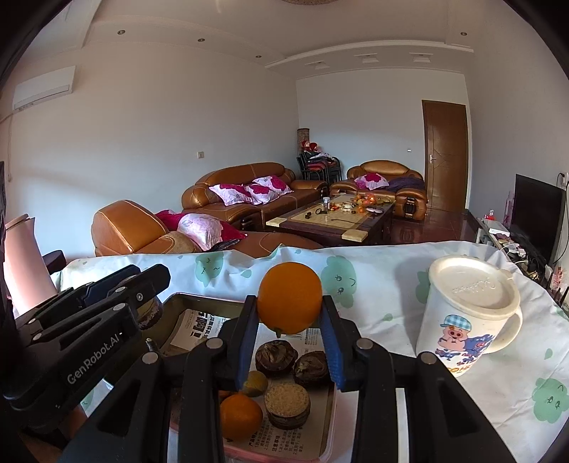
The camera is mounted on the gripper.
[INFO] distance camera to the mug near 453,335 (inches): 5.0
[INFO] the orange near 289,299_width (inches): 1.3
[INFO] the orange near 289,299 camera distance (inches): 4.2
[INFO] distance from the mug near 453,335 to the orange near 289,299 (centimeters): 14.1
